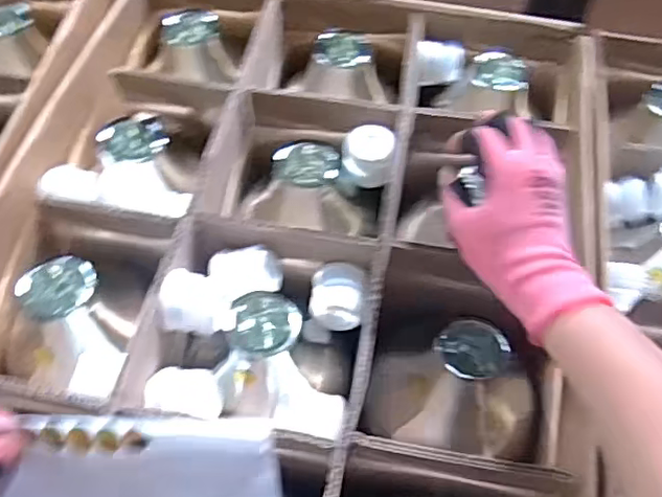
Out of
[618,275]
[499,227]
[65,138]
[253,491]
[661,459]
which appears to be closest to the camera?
[661,459]

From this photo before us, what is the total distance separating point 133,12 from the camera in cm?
61.9

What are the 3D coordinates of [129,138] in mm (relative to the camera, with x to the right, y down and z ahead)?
(-169, -90, 518)

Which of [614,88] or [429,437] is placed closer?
[429,437]

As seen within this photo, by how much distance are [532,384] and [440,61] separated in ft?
1.06

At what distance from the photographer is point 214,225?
0.47m

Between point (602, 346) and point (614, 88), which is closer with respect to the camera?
point (602, 346)

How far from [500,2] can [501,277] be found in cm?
45.9

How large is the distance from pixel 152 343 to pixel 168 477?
0.14 meters

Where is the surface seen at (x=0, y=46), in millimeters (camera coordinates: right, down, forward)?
(-315, -190, 595)

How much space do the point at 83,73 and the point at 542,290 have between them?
43.8 cm

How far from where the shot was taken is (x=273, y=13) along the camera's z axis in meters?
0.60

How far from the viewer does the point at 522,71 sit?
578 millimetres

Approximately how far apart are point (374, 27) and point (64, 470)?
48.2 cm

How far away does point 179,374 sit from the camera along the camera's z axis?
1.420 ft

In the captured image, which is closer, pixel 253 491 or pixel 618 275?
pixel 253 491

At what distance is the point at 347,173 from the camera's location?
54.1cm

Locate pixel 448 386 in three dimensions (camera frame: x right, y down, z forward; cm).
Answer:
(8.6, 10.3, 44.8)

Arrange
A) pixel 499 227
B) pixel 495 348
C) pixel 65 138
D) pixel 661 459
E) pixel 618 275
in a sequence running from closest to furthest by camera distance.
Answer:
pixel 661 459 < pixel 499 227 < pixel 495 348 < pixel 618 275 < pixel 65 138

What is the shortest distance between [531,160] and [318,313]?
7.37 inches

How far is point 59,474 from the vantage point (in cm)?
28.3

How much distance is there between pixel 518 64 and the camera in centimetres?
57.7

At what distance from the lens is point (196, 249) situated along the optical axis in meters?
0.47
